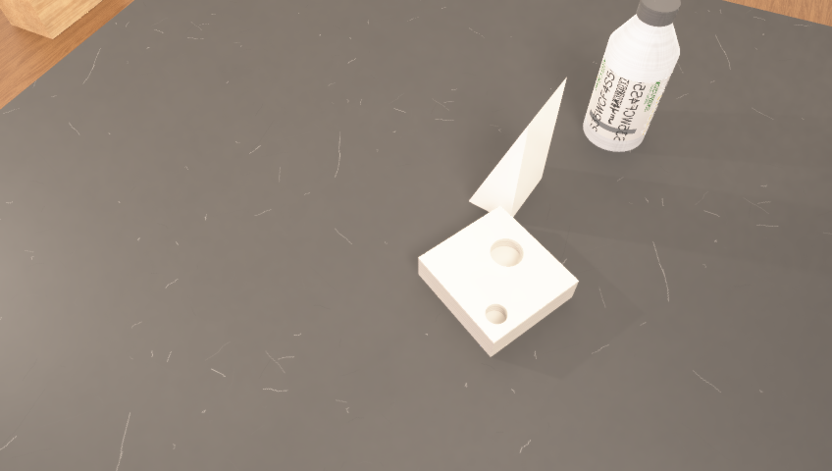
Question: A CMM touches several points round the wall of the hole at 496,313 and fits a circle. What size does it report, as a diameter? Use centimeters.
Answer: 1.7 cm

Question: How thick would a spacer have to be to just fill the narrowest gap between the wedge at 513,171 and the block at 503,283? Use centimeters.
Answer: 0.7 cm

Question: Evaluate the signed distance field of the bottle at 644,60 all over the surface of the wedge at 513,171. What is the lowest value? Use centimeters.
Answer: 6.9 cm

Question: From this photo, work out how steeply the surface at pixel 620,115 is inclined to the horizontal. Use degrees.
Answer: 90 deg

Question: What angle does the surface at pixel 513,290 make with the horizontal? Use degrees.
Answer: 0 deg

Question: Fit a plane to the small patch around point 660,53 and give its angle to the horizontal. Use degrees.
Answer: 60 deg

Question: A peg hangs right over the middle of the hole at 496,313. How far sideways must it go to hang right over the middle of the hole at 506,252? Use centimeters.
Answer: 5.5 cm

